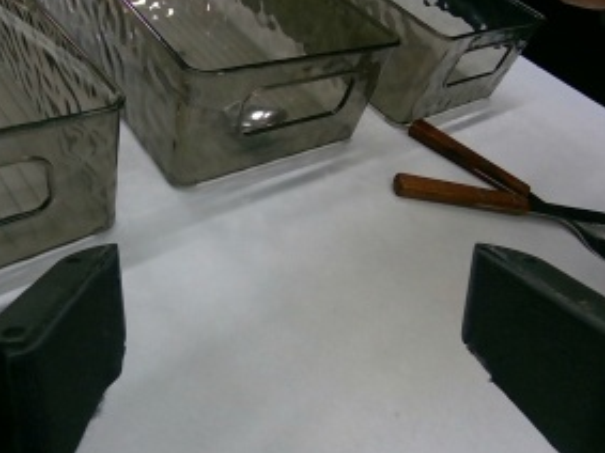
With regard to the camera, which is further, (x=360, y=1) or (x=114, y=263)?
(x=360, y=1)

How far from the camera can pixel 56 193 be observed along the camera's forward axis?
18.6 cm

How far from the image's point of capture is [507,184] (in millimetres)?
354

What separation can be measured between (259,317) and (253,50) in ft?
0.84

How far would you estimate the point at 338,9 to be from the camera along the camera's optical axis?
324mm

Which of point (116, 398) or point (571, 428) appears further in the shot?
point (116, 398)

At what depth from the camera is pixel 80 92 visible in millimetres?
210

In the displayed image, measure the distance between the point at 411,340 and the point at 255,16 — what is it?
294mm

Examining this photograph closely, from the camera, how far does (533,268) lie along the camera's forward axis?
87 mm

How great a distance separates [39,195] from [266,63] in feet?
0.44

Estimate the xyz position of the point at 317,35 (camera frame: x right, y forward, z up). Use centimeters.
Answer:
(1.0, 34.5, 14.0)

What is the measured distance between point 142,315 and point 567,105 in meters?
0.48

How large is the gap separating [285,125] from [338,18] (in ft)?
0.33

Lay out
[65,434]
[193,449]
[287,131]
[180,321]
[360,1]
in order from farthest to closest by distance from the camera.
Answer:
[360,1], [287,131], [180,321], [193,449], [65,434]

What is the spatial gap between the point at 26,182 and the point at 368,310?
0.19 m

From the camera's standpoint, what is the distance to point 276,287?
0.782 feet

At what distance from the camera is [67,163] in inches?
7.08

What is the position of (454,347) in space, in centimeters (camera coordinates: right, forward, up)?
(7.8, 24.8, -6.3)

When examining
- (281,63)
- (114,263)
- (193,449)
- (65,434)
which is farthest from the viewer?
(281,63)

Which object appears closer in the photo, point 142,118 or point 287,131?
point 142,118

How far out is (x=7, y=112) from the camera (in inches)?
10.14

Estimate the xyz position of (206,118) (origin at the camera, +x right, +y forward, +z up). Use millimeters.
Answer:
(-49, 233, 55)

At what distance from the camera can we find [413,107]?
0.37 m
